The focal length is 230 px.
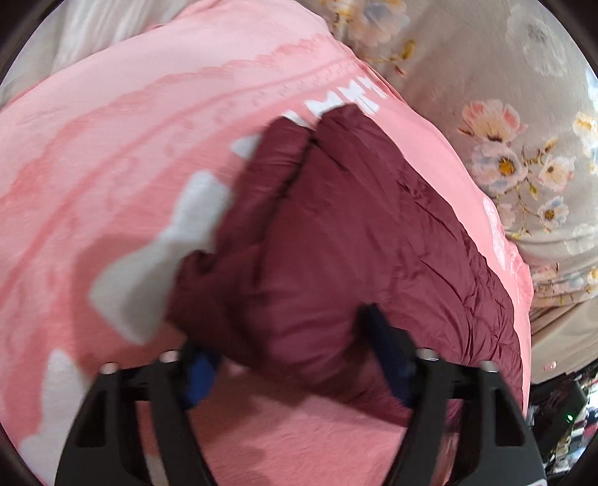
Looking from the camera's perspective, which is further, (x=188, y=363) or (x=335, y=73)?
(x=335, y=73)

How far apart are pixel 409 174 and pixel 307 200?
5.77 inches

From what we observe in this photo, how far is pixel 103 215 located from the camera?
94mm

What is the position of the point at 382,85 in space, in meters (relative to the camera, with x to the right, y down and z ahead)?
(0.227, -0.461, 0.496)

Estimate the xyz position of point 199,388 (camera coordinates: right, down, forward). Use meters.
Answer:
(-0.036, 0.049, 0.066)

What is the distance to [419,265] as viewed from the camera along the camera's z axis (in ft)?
0.517

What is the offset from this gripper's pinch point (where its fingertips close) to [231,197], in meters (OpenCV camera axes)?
(-0.045, -0.069, 0.013)

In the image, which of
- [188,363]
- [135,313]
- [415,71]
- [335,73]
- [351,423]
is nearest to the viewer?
[188,363]

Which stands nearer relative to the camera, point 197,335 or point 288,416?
point 197,335

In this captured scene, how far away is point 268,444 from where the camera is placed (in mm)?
89

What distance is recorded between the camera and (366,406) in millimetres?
113

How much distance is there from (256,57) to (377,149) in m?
0.258

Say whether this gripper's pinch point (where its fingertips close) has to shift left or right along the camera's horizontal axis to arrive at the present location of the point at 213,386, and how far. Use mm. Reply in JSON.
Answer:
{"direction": "left", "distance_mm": 42}

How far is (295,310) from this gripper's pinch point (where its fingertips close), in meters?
0.050

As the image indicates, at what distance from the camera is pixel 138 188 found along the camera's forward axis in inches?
4.39

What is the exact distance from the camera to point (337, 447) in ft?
0.342

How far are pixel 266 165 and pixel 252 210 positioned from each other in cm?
4.1

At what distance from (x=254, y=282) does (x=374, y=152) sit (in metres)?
0.154

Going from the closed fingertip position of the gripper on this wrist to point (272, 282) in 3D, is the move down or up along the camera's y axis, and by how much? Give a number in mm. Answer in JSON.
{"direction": "up", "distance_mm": 23}

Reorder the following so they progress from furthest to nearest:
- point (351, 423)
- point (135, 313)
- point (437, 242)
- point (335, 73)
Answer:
point (335, 73)
point (437, 242)
point (351, 423)
point (135, 313)

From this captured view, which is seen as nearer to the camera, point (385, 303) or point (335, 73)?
point (385, 303)

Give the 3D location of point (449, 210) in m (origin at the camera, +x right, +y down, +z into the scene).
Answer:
(0.168, -0.045, 0.221)

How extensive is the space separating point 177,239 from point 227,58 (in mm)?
281

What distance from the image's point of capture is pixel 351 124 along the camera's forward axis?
0.570ft

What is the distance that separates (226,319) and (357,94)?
47.5 centimetres

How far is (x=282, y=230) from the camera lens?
0.320 feet

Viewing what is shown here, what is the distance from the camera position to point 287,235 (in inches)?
3.78
